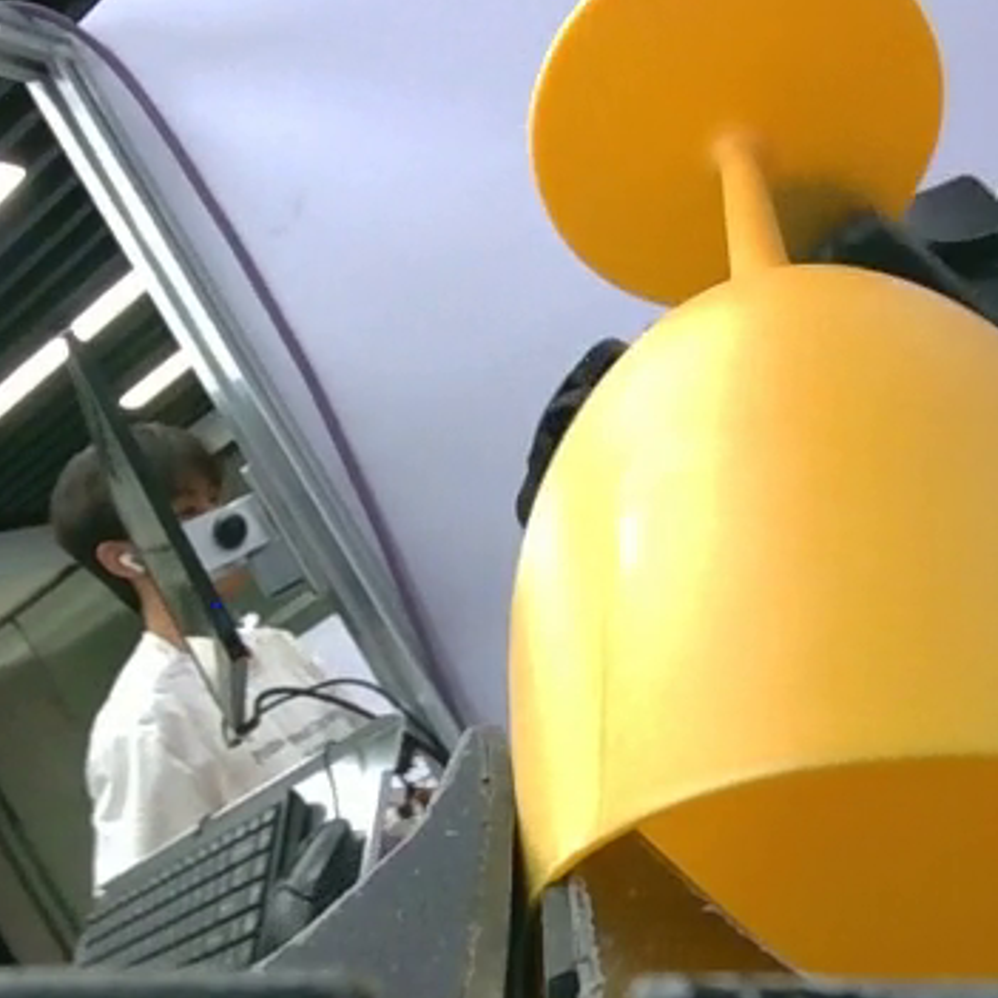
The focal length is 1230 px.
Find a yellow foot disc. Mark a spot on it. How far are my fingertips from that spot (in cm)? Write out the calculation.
Where the fingertips would meet: pixel (532, 751), depth ≈ 15.0 cm
Yellow foot disc: pixel (749, 38), depth ≈ 21.1 cm
Ahead = object depth − fingertip depth = 21.1 − 15.0 = 6.1 cm
Right of the fingertips ≈ 3.7 cm
Down from the fingertips ≈ -11.6 cm
Straight-line distance = √(ahead² + right² + down²) = √(6.1² + 3.7² + (-11.6)²) = 13.6 cm
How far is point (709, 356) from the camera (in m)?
0.134
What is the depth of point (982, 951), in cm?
14.3
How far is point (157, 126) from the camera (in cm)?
81.6
